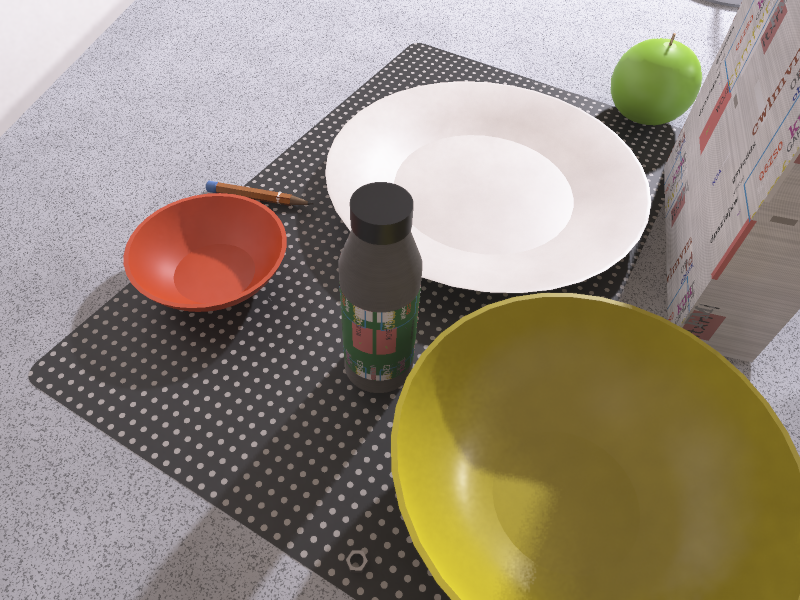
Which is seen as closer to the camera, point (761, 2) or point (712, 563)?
point (712, 563)

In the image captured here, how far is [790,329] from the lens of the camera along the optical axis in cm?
42.0

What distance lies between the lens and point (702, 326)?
0.386 meters

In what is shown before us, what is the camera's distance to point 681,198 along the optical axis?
45.3 centimetres

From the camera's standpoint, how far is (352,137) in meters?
0.504

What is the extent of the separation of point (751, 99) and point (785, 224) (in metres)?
0.090

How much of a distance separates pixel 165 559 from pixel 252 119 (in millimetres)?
383

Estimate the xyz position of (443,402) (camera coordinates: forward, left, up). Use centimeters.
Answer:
(33.7, -2.4, -5.7)

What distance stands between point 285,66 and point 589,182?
1.066ft

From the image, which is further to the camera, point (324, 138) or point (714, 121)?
point (324, 138)

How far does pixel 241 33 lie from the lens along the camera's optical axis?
25.48 inches

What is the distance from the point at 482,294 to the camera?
1.407 ft

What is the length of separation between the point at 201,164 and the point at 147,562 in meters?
0.321

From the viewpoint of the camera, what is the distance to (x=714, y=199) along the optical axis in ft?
1.251

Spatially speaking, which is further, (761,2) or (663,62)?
(663,62)

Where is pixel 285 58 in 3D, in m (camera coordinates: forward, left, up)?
(0.619, 0.117, 0.248)

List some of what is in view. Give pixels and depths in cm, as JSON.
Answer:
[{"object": "bowl", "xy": [593, 460], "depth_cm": 34.8}, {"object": "pencil", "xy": [255, 194], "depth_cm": 47.6}]

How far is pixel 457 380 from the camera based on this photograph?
34.4cm
